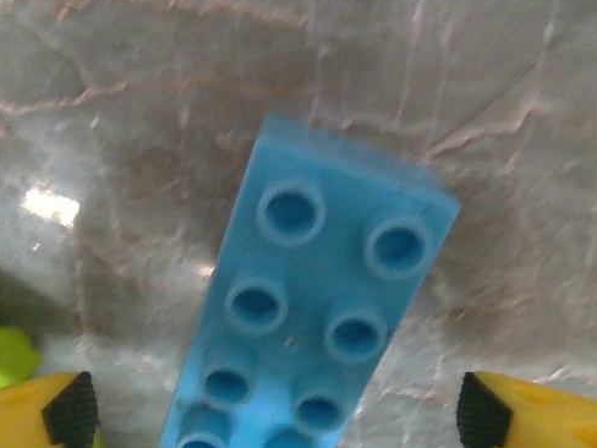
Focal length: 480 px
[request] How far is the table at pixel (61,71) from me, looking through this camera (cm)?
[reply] 8.1
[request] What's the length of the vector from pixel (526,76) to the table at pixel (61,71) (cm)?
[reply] 8.0
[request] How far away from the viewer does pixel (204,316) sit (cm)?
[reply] 7.8
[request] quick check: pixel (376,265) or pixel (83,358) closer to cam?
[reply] pixel (376,265)
